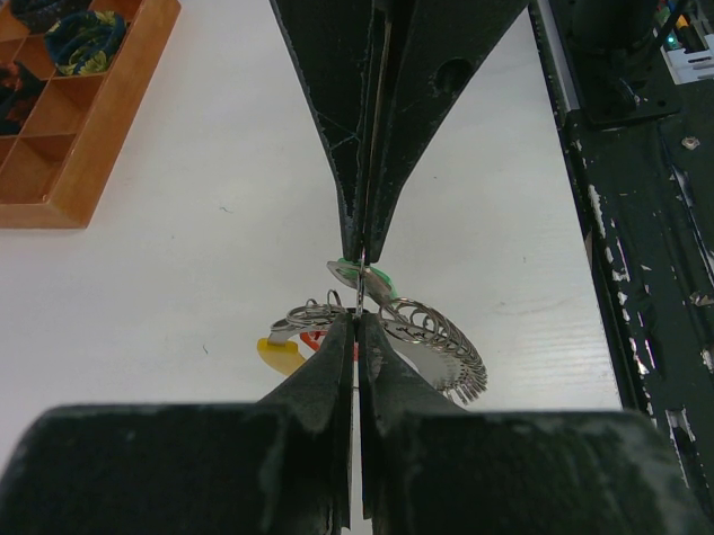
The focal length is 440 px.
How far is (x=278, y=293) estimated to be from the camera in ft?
1.219

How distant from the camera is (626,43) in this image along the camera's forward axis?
0.362 metres

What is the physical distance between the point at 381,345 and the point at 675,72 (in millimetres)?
405

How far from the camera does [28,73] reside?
0.496 m

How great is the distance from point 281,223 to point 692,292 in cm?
31.9

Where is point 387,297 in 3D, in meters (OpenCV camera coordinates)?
(0.011, 0.011, 0.159)

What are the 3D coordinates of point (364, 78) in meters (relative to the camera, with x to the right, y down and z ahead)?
(0.002, -0.038, 0.089)

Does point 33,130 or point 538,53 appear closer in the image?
point 538,53

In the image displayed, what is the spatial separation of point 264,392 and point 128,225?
239 mm

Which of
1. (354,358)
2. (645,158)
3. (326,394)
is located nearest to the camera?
(326,394)

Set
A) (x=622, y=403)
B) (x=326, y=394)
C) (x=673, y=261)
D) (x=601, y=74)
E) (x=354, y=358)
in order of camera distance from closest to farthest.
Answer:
(x=326, y=394) → (x=354, y=358) → (x=622, y=403) → (x=673, y=261) → (x=601, y=74)

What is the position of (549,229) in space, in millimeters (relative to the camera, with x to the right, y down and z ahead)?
(149, -30, 336)

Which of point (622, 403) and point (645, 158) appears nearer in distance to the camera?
point (622, 403)

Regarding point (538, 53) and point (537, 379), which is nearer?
point (537, 379)

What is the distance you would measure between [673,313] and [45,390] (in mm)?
503

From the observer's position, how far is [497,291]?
32.6 centimetres

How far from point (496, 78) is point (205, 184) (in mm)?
301

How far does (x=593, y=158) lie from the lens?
348 mm

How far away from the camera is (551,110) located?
0.380 m

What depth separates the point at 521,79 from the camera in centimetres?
40.2

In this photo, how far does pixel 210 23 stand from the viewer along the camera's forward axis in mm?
564

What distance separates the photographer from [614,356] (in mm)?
288

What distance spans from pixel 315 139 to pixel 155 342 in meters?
0.240
